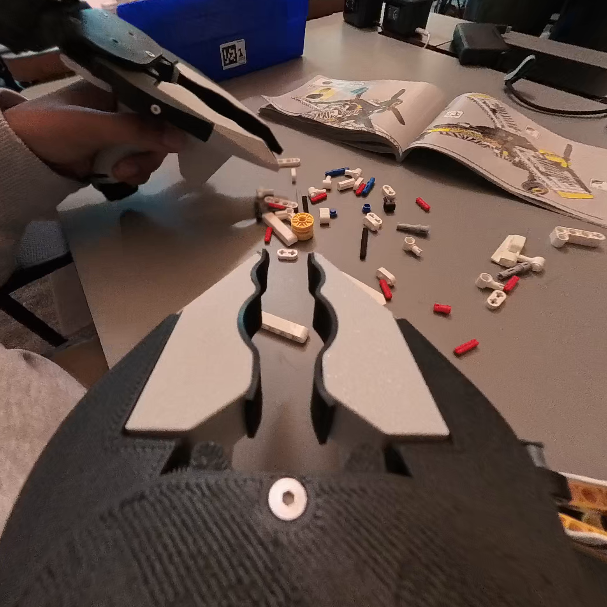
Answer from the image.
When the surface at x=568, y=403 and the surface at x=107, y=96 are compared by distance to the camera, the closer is the surface at x=568, y=403.
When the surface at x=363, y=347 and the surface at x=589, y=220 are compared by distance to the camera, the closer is the surface at x=363, y=347.
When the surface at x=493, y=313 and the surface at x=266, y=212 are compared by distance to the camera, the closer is the surface at x=493, y=313.
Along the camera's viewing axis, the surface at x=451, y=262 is 0.23 m out.
